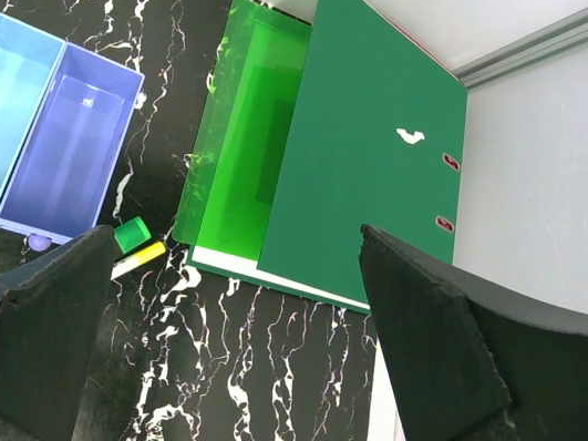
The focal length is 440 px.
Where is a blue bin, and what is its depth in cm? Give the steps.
Position in the image: (58, 186)
Edges: (33, 248), (111, 61)
Size in the image = sqrt((111 - 33)^2 + (248 - 61)^2) = 203 px
Actual size: about 18.3 cm
Distance = focal length * actual size / size in the image = 440 * 18.3 / 203 = 39.7 cm
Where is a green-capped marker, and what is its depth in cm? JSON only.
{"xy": [131, 235], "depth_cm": 43.1}
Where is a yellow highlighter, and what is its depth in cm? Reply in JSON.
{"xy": [156, 249], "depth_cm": 44.7}
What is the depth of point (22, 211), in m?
0.41
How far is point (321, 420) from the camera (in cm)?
49.6
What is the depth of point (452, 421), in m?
0.09
